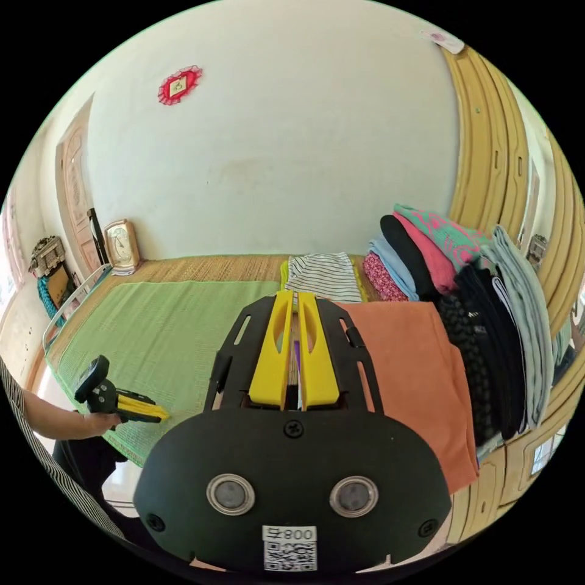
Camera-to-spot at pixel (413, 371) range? About 23 centimeters
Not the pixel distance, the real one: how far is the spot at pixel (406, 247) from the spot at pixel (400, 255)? About 4 centimeters
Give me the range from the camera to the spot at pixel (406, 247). About 54 centimeters
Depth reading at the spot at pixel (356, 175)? About 61 centimeters
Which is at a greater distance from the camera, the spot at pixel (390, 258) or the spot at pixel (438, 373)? The spot at pixel (390, 258)
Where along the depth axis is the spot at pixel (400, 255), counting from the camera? About 57 centimeters
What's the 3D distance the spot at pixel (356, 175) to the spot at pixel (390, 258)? About 39 centimeters
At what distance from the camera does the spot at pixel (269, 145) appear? About 54 centimeters
